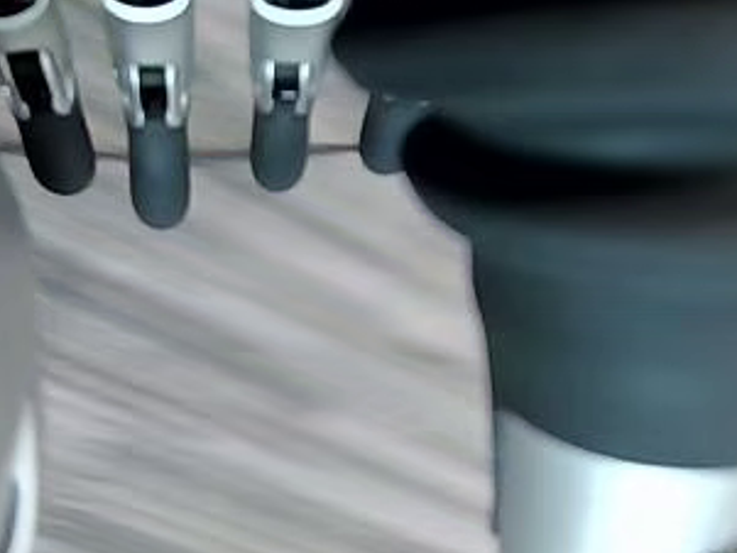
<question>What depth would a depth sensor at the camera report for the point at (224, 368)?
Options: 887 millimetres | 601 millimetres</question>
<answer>601 millimetres</answer>
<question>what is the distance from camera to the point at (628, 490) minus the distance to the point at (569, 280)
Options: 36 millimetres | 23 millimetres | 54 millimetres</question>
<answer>23 millimetres</answer>
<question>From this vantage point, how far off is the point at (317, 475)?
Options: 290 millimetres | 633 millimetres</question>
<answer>633 millimetres</answer>
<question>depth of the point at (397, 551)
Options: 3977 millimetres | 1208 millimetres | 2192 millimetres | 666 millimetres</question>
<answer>666 millimetres</answer>
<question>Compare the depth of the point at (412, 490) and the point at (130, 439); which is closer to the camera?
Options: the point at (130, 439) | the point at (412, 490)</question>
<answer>the point at (130, 439)</answer>
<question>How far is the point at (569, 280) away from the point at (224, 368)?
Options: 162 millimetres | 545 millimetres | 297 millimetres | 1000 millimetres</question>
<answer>545 millimetres</answer>
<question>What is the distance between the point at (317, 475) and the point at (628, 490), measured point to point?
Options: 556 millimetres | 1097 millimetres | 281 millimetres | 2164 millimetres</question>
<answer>556 millimetres</answer>
